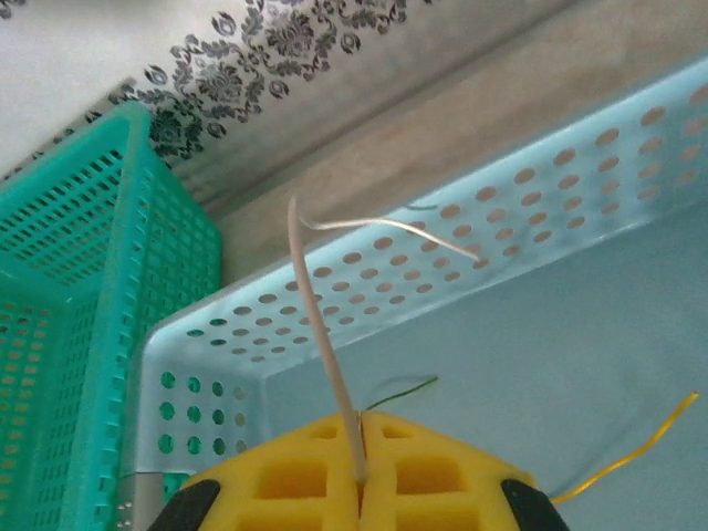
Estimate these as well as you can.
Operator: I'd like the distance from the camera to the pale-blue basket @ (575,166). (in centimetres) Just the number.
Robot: 16.2
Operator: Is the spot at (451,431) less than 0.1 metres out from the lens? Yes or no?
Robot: no
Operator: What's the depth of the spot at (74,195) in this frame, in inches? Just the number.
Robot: 12.5
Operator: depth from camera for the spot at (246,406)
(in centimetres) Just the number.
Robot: 24.7
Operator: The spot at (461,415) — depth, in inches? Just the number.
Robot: 8.0
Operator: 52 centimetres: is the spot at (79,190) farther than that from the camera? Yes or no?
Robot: no
